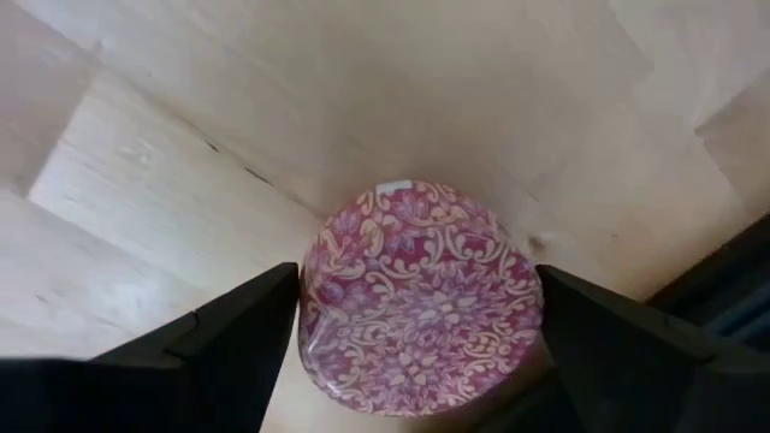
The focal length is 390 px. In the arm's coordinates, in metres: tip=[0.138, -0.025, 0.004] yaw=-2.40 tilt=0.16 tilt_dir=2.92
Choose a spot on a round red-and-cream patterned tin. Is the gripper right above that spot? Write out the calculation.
Round red-and-cream patterned tin: pixel (415, 295)
Spot straight below the gripper: (422, 281)
Offset right in the image ~ -0.005 m
Offset up in the image ~ 0.012 m, after correcting for the viewing angle (in raw pixels, the point is below the landing spot)
Image right, in the arm's axes = (cos(yaw), sin(yaw)) = (cos(-2.40), sin(-2.40)) = (-0.737, -0.675)
Image up, in the arm's axes = (-sin(yaw), cos(yaw)) = (0.675, -0.737)
Move = offset right * image right + offset up * image up = -0.005 * (-0.737, -0.675) + 0.012 * (0.675, -0.737) = (0.012, -0.005) m
Goal = tip + move = (0.138, -0.025) + (0.012, -0.005) = (0.150, -0.030) m
Distance to move = sqrt(0.012**2 + (-0.005)**2) = 0.013 m
Lined up (within 0.02 m)? 0.013 < 0.02, so yes
